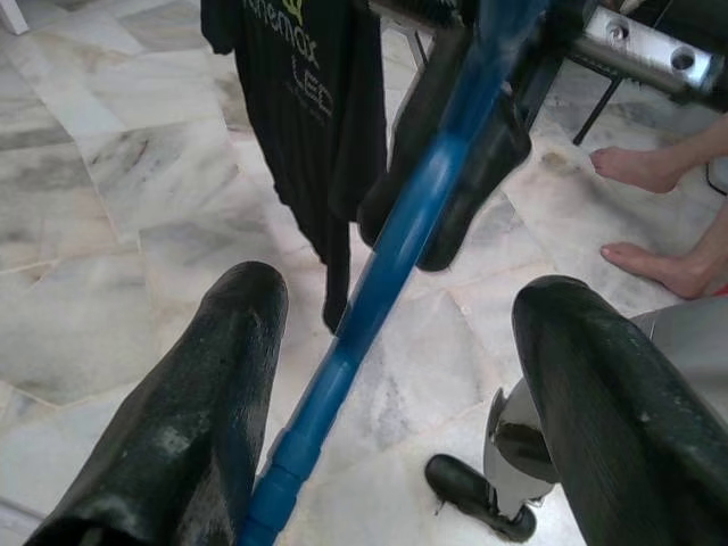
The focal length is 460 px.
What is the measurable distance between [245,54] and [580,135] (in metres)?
1.013

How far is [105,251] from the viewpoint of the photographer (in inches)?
35.61

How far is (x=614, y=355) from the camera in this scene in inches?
2.71

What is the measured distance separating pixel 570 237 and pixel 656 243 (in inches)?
9.19

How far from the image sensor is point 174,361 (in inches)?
2.55

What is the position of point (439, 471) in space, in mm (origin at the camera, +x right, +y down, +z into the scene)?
(126, 321, 740)

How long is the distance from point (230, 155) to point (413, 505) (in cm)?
83.4

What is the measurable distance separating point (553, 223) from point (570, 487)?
1.101 metres

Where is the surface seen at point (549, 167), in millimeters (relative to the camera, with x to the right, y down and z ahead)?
(490, -281, 1182)

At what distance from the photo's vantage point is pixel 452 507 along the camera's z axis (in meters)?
0.727

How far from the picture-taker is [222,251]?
934 mm

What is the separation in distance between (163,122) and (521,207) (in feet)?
2.925

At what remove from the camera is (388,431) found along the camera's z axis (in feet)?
2.565

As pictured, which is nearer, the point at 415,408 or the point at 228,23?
the point at 228,23

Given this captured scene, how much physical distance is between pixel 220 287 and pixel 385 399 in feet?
2.497

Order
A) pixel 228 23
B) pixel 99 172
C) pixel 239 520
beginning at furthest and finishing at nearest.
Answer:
pixel 99 172
pixel 228 23
pixel 239 520

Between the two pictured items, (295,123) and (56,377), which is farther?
(56,377)

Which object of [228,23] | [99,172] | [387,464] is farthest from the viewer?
[99,172]

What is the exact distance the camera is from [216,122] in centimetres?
111.5

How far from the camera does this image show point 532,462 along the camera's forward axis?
0.400m

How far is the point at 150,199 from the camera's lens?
0.976 m

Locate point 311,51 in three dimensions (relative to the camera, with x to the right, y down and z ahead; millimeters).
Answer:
(-53, -230, 464)

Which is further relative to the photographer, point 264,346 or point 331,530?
point 331,530
